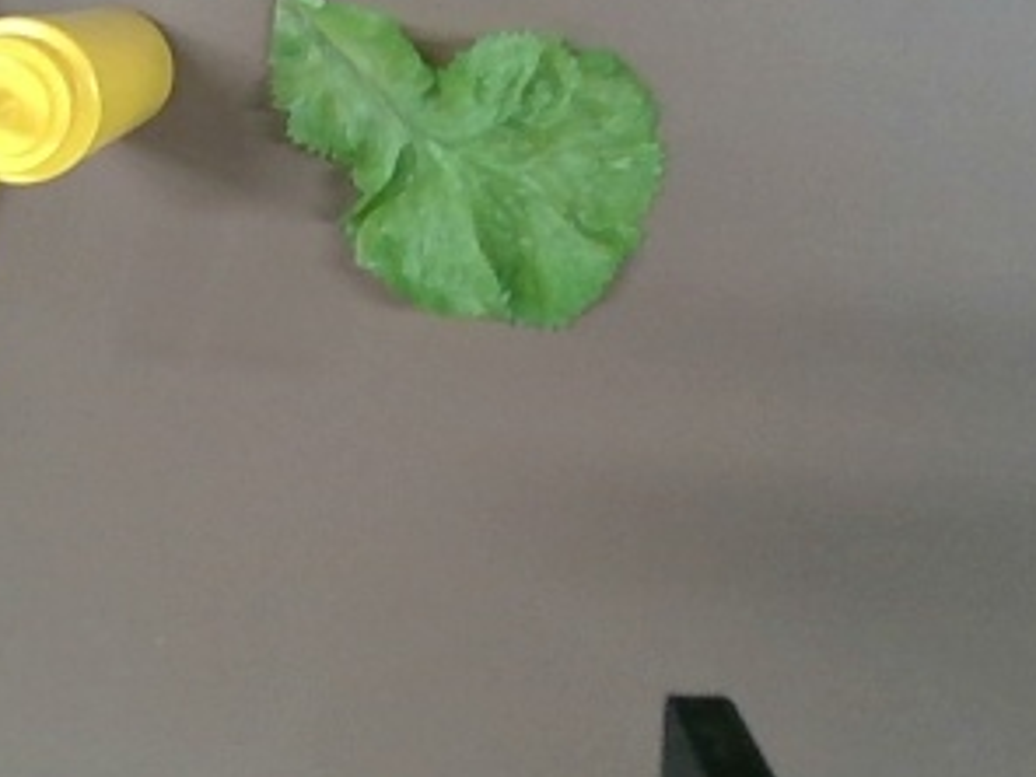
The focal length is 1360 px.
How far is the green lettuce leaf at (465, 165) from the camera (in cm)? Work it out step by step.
Real size ≈ 14.3 cm
Edges: (284, 114), (644, 216)
Apparent size = sqrt((644 - 284)^2 + (216 - 114)^2) = 374 px
Distance = focal length * real size / apparent size = 1360 * 14.3 / 374 = 52.0 cm
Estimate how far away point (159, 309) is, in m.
0.539
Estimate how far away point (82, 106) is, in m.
0.388
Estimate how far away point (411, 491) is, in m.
0.550
